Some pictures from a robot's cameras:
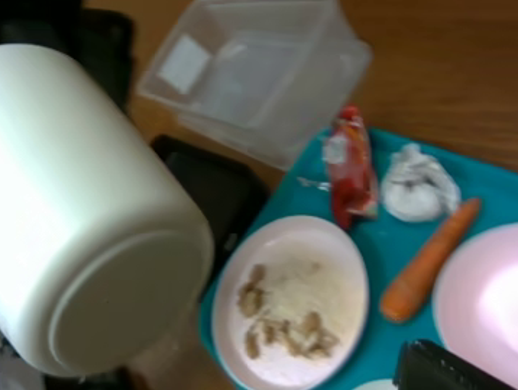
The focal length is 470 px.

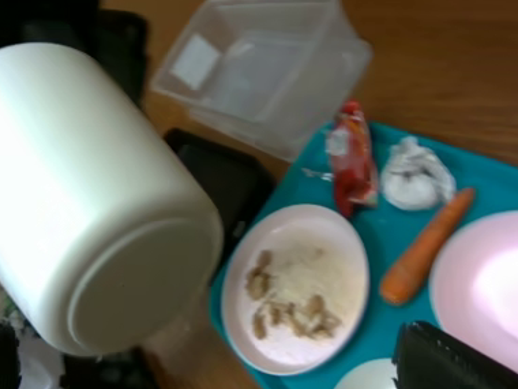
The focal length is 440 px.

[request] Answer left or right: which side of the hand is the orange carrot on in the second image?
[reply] right
